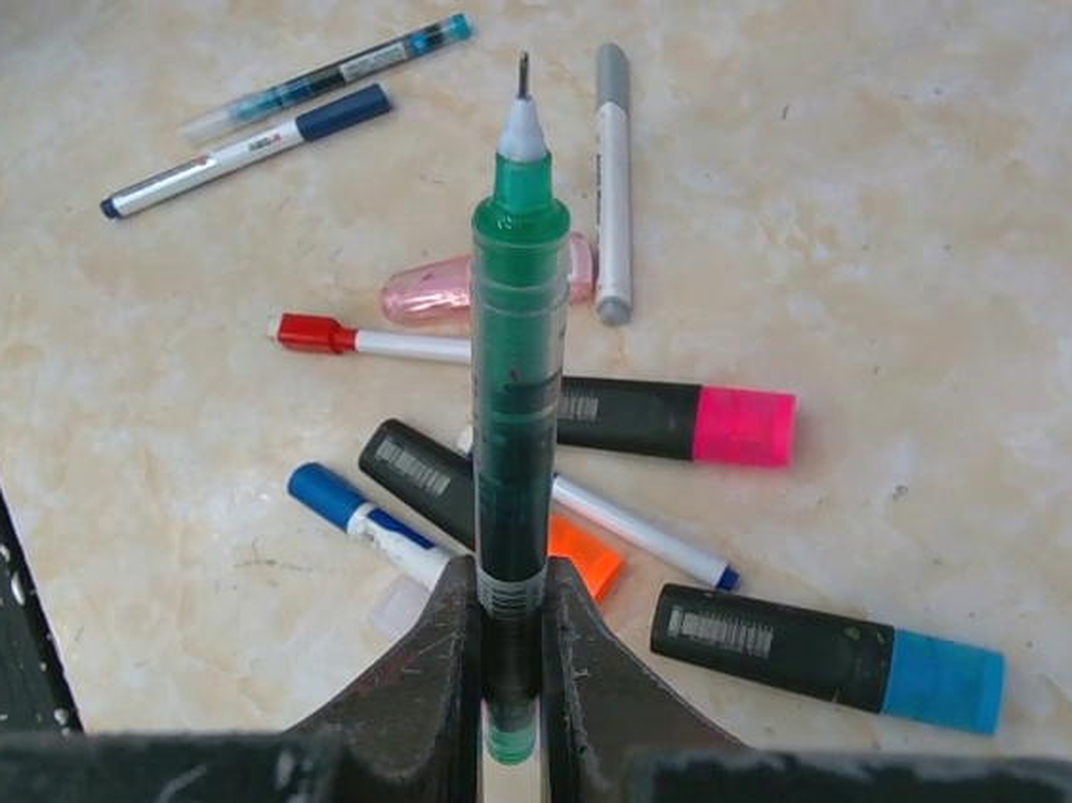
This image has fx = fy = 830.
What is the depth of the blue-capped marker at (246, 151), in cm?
38.1
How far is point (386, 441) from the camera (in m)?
0.308
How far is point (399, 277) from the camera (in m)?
0.329
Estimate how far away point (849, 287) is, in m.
0.300
